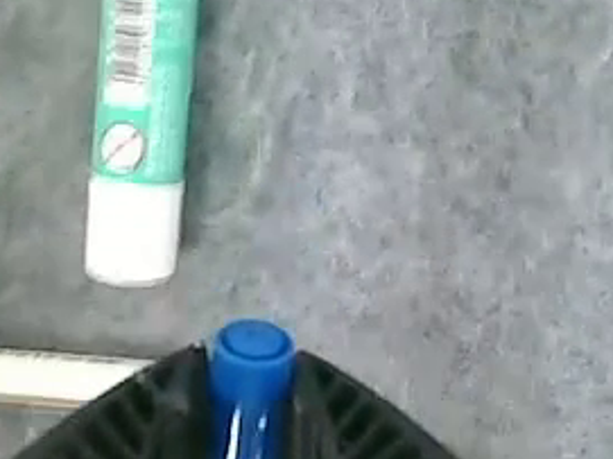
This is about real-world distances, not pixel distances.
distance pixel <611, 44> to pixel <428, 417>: 9.7 cm
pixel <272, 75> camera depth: 22.9 cm
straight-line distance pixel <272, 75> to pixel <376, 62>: 2.4 cm
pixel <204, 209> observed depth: 23.7 cm
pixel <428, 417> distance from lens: 24.7 cm
